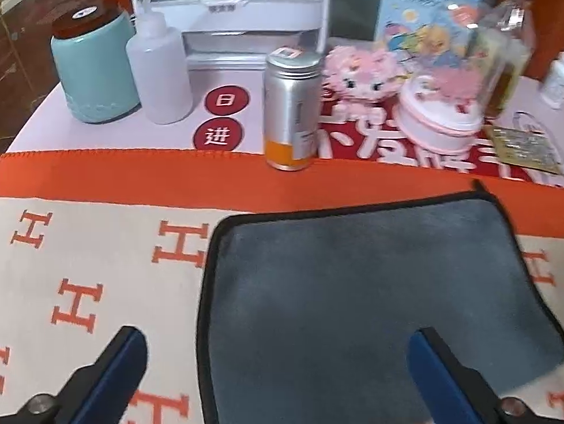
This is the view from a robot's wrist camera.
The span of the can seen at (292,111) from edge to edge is 4.9 cm.
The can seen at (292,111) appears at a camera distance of 29.0 cm.
